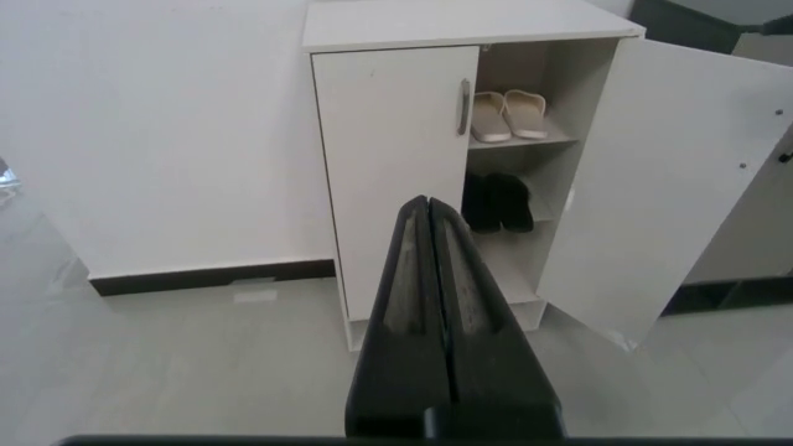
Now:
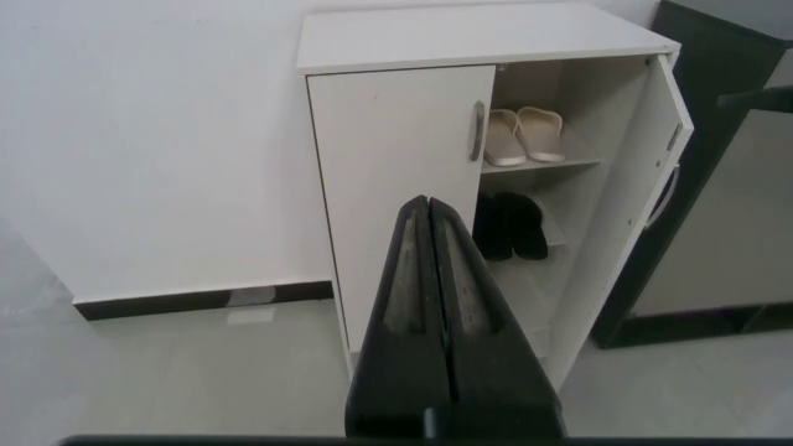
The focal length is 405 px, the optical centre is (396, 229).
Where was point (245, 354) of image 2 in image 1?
[251, 328]
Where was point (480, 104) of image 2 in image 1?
[466, 82]
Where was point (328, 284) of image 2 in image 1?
[331, 262]
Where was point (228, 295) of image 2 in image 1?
[234, 273]
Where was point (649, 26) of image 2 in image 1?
[627, 15]
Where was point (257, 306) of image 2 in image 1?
[261, 284]
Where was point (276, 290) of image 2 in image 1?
[280, 268]
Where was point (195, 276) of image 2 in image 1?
[203, 254]
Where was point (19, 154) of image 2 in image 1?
[44, 134]
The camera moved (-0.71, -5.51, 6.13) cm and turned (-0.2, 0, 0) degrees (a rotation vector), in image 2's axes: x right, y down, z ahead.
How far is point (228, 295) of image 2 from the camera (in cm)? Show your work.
Same point in image 1: (234, 273)
Lens distortion: small
Corrected for the turn = (234, 273) rotated by (0.2, 0, 0) degrees = (234, 272)
Parallax in y = 272 - 295 = -23 px
Pixels from centre = 272 - 229 = 43 px
Depth = (focal length * move down - pixels from centre * move ahead) / parallax = (405 * (-5.51) - 43 * 6.13) / (-23) = (-2231.55 - 263.59) / (-23) = -2495.14 / (-23) = 108.5 cm
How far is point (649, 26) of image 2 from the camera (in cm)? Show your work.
Same point in image 1: (627, 15)
Lens distortion: small
Corrected for the turn = (627, 15) rotated by (0.2, 0, 0) degrees = (627, 13)
Parallax in x = 627 - 649 = -22 px
Pixels from centre = 627 - 396 = 231 px
Depth = (focal length * move right - pixels from centre * move ahead) / parallax = (405 * (-0.71) - 231 * 6.13) / (-22) = (-287.55 - 1416.03) / (-22) = -1703.58 / (-22) = 77.4 cm
